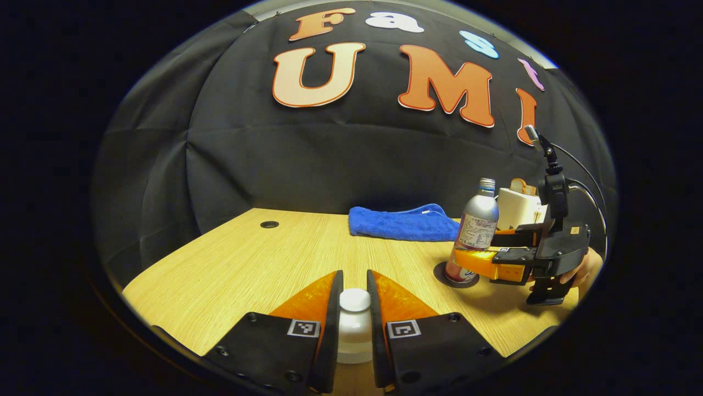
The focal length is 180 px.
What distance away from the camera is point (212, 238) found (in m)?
0.334

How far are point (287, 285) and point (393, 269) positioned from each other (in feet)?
0.631

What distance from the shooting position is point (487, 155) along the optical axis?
470 mm

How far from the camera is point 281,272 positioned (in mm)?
271

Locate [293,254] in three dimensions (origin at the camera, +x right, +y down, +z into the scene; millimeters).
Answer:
(-123, 129, 339)

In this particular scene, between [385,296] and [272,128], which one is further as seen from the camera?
[272,128]

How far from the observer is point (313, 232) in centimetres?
45.8

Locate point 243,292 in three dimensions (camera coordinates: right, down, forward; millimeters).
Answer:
(-166, 158, 194)

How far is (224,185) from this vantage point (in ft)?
1.718

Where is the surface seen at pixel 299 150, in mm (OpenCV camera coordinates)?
(-167, -182, 520)

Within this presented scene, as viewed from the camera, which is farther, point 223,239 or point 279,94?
point 279,94

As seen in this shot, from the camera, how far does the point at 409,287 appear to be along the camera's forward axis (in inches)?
9.70

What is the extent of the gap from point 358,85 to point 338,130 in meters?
0.182

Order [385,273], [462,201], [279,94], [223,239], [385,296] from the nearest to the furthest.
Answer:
1. [385,296]
2. [385,273]
3. [223,239]
4. [279,94]
5. [462,201]

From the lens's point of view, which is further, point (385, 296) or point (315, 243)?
point (315, 243)

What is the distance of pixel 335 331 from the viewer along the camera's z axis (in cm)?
6.6

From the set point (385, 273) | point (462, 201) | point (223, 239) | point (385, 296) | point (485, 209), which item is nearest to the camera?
point (385, 296)

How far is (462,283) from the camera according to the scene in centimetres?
23.5

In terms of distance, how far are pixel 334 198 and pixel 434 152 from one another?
366 millimetres

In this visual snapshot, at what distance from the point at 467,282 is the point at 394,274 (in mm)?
142

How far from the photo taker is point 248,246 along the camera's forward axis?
0.343 metres

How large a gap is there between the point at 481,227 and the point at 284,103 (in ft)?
2.056

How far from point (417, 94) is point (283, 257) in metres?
0.603
